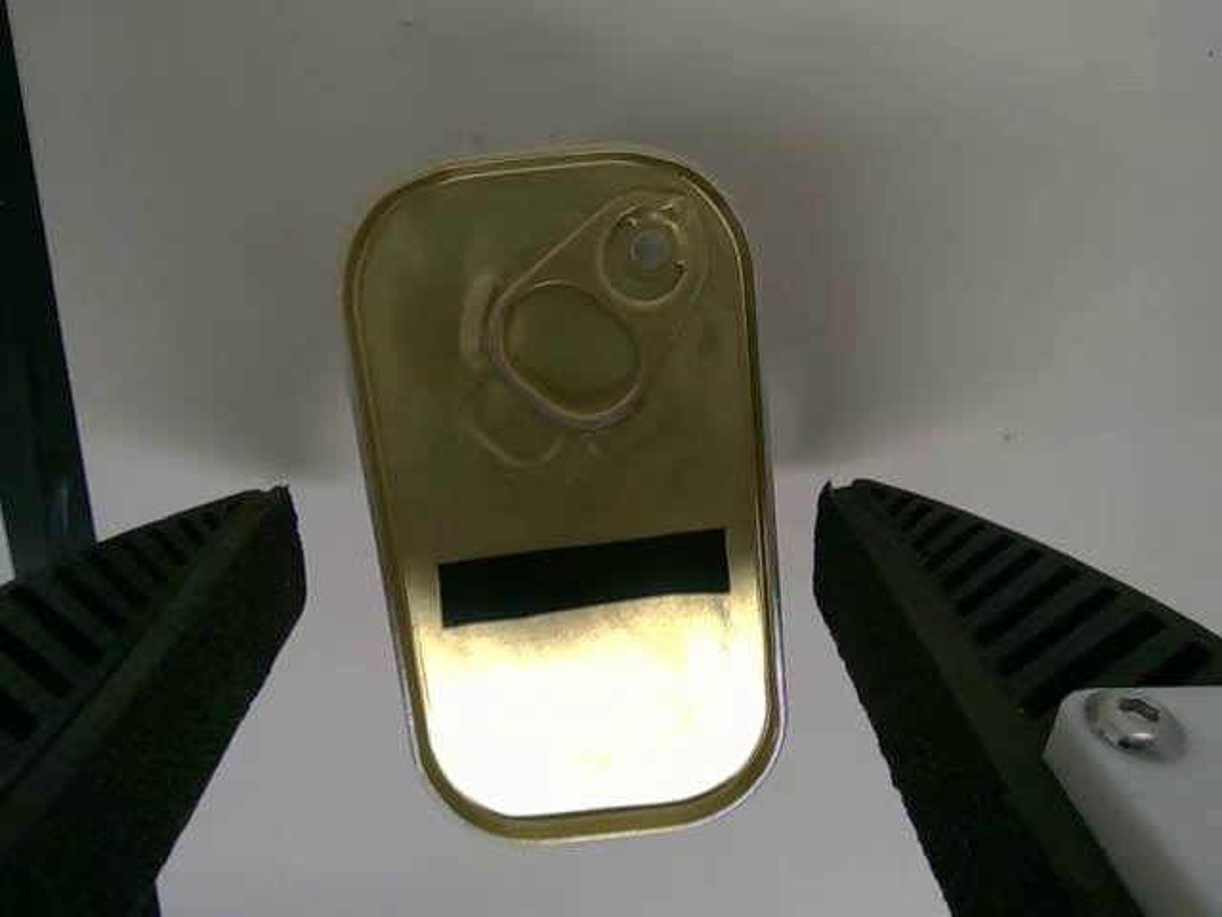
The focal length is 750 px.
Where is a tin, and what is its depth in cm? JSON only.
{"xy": [573, 440], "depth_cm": 10.8}
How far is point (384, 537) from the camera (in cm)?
11.1
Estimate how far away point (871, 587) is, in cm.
9.4
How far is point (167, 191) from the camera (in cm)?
14.2
